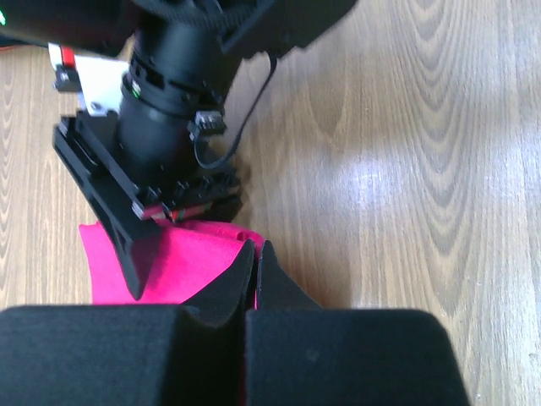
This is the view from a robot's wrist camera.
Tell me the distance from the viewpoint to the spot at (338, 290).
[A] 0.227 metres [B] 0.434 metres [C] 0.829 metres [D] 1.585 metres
A
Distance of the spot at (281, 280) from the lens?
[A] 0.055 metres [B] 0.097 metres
B
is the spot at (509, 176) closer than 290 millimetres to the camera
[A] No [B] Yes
B
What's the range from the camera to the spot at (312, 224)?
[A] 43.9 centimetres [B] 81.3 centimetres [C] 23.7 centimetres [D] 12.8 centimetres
C
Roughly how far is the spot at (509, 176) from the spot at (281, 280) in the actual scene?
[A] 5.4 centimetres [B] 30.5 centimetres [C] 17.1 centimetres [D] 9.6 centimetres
C
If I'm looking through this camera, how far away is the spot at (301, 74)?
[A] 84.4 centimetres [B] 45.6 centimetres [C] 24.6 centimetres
C
